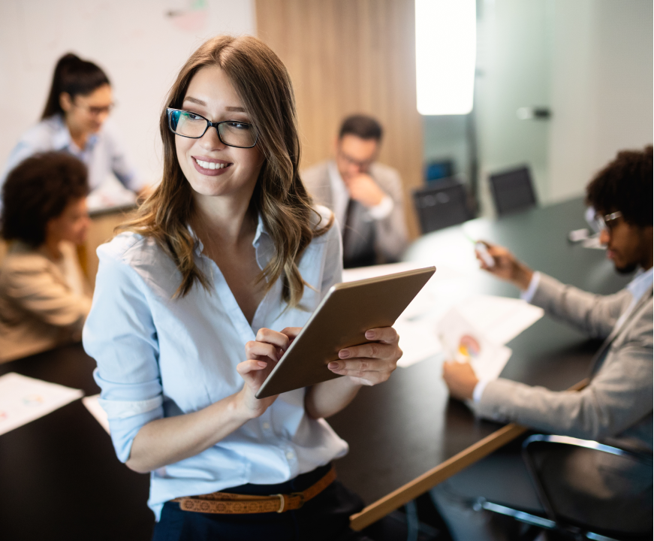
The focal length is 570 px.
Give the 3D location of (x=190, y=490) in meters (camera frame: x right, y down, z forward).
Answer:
(-0.24, 0.39, 1.02)

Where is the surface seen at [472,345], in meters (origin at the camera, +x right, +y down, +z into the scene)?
(0.42, 0.22, 1.66)

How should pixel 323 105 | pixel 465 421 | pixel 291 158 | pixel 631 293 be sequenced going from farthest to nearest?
pixel 323 105
pixel 631 293
pixel 465 421
pixel 291 158

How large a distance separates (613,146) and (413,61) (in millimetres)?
3806

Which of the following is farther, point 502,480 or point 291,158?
point 502,480

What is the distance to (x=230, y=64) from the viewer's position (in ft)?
3.08

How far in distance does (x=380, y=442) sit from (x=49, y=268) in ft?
5.01

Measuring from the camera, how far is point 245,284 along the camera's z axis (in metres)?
1.12

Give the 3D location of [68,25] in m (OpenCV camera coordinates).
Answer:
(-1.54, -1.46, 3.42)

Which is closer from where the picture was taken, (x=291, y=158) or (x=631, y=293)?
(x=291, y=158)

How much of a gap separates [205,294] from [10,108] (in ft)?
9.55

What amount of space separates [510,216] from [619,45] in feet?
5.16

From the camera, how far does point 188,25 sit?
12.8 feet

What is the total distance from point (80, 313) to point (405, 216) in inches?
150

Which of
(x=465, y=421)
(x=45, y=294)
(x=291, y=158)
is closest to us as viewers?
(x=291, y=158)

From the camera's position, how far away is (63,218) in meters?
2.27

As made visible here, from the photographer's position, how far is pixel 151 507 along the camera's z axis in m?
1.06

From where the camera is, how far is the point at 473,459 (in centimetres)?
129

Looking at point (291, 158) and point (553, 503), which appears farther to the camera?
point (553, 503)

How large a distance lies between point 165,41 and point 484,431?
3436mm

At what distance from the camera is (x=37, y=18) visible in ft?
10.8

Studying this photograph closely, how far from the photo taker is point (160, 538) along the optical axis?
3.35ft

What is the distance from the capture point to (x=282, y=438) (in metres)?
1.09
